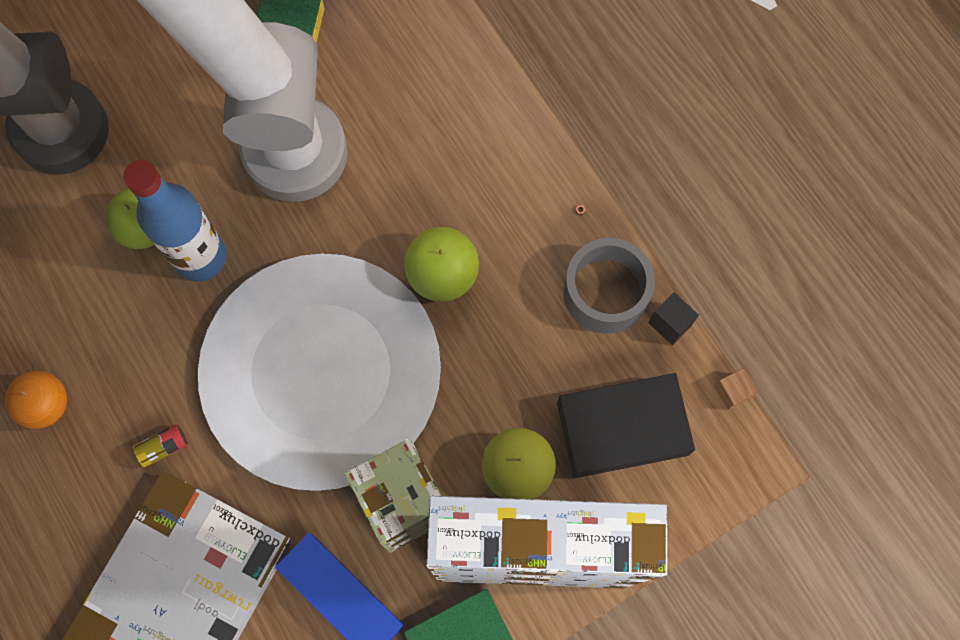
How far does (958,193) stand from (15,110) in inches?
68.57

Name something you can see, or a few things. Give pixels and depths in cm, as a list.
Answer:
- block [673, 318]: 119.4 cm

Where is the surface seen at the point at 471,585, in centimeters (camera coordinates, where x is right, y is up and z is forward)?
(-0.9, -27.2, 116.8)

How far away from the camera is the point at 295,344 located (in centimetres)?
123.1

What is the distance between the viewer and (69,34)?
1.33m

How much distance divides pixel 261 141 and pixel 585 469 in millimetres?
465

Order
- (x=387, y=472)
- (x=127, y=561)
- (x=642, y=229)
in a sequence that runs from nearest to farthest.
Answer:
(x=387, y=472) → (x=127, y=561) → (x=642, y=229)

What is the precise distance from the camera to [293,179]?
4.096 ft

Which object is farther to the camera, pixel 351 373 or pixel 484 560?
pixel 351 373

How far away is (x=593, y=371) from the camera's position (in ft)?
4.03

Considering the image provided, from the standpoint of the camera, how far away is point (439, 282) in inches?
46.75

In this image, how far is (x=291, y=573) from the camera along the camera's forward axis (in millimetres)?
1142

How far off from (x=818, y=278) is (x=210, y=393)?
1332 mm

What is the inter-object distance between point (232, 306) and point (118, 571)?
0.975 feet

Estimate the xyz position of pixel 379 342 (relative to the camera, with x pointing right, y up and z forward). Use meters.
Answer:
(-0.109, -0.024, 1.232)

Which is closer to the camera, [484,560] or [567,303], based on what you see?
[484,560]

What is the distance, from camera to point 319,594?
44.74 inches

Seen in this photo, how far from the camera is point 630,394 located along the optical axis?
117.8cm
